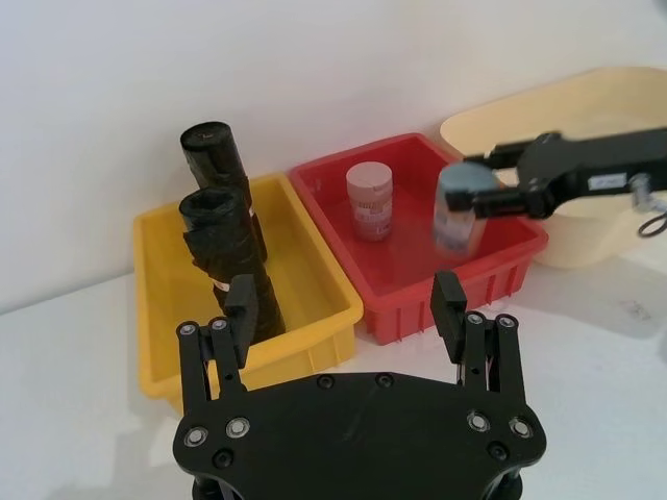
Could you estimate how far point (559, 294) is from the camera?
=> 409 mm
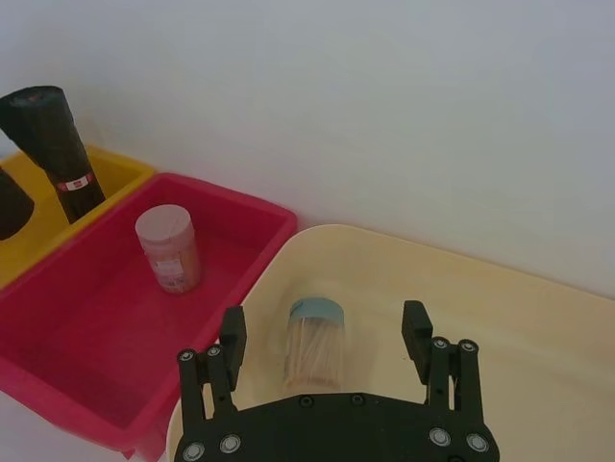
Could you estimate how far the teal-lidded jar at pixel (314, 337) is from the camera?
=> 313 mm
